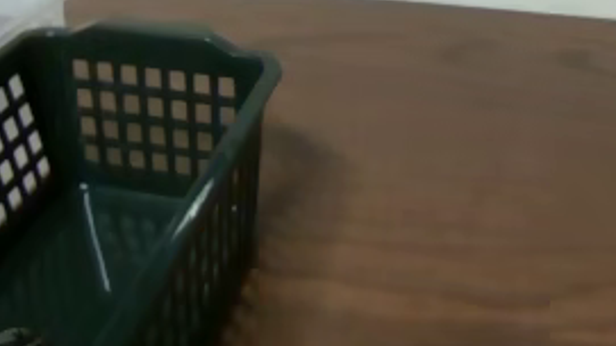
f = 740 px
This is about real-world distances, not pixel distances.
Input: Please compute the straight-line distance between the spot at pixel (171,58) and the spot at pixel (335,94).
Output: 15.8 cm
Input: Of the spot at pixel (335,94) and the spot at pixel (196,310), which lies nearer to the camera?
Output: the spot at pixel (196,310)
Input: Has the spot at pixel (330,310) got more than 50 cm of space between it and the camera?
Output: no
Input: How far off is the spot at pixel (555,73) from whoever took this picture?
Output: 50.0 cm
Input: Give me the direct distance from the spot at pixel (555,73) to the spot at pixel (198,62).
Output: 27.2 cm
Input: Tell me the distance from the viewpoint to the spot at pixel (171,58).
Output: 34.9 cm
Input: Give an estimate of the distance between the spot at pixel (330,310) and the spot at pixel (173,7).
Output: 34.2 cm
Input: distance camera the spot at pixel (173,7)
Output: 59.1 cm
